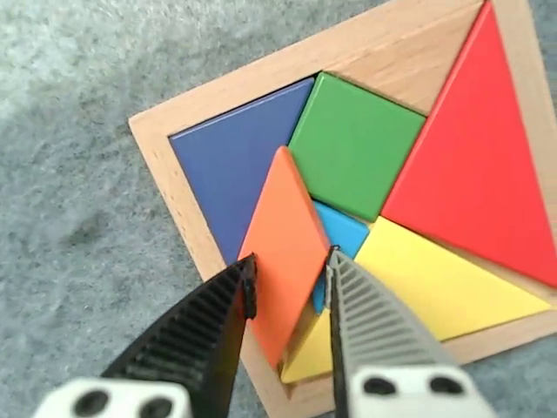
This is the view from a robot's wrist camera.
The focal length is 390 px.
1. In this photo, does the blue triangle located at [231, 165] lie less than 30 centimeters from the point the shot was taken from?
Yes
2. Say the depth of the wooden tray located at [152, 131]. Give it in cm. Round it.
12 centimeters
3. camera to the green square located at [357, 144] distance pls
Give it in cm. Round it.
12 centimeters
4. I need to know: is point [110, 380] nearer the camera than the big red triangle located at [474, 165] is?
Yes
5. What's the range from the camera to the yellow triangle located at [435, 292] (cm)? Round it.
13 centimeters
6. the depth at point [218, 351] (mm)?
90 millimeters
